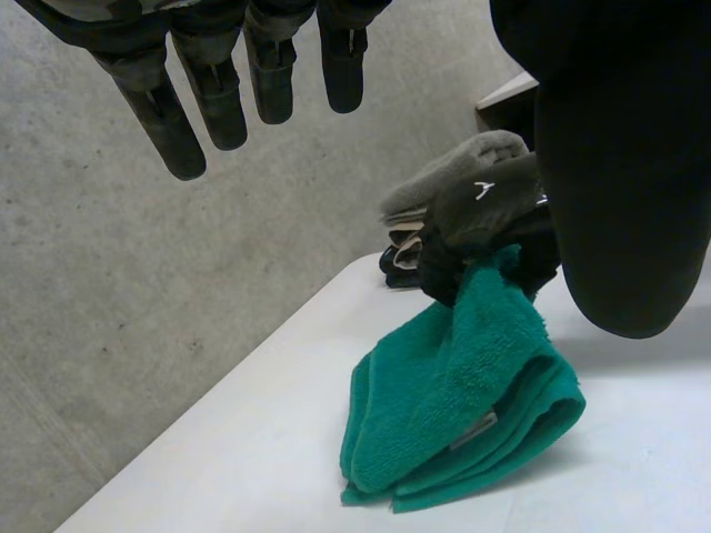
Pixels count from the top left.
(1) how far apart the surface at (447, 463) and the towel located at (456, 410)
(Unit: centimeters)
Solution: 5 cm
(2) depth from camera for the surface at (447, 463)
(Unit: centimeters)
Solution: Its depth is about 31 cm.
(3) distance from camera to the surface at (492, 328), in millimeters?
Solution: Close to 283 mm.
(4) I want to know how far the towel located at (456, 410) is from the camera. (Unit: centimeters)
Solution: It's about 29 cm away.
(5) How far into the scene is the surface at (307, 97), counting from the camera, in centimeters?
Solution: It's roughly 100 cm from the lens.
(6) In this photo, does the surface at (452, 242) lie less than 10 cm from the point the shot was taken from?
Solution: no
